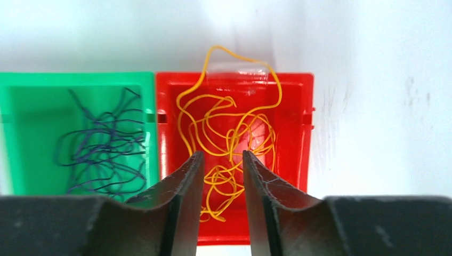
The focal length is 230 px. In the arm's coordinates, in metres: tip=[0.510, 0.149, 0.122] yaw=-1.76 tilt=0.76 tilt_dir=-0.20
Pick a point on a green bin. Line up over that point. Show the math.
Green bin: pixel (41, 112)
Spot straight below the gripper: (222, 132)
Error right in the picture: about -0.157 m
Error up in the picture: about 0.025 m
Picture right, in the arm's axes = (cos(yaw), sin(yaw)) = (cos(-1.76), sin(-1.76)) = (-0.188, -0.982)
Picture up, in the arm's axes = (-sin(yaw), cos(yaw)) = (0.982, -0.188)
Move = error right * picture right + error up * picture up = -0.157 * (-0.188, -0.982) + 0.025 * (0.982, -0.188) = (0.054, 0.149) m
New position = tip + move = (0.510, 0.149) + (0.054, 0.149) = (0.564, 0.298) m
Distance to move = sqrt(0.054^2 + 0.149^2) = 0.158 m
Lined up already (within 0.02 m)? 0.158 >= 0.02, so no
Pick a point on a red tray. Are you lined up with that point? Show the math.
Red tray: pixel (291, 117)
Spot straight below the gripper: (222, 132)
Error right in the picture: about 0.060 m
Error up in the picture: about 0.020 m
Picture right, in the arm's axes = (cos(yaw), sin(yaw)) = (cos(-1.76), sin(-1.76)) = (-0.188, -0.982)
Picture up, in the arm's axes = (-sin(yaw), cos(yaw)) = (0.982, -0.188)
Move = error right * picture right + error up * picture up = 0.060 * (-0.188, -0.982) + 0.020 * (0.982, -0.188) = (0.008, -0.063) m
New position = tip + move = (0.510, 0.149) + (0.008, -0.063) = (0.518, 0.086) m
Distance to move = sqrt(0.008^2 + (-0.063)^2) = 0.064 m
Lined up (within 0.02 m)? 0.064 >= 0.02, so no
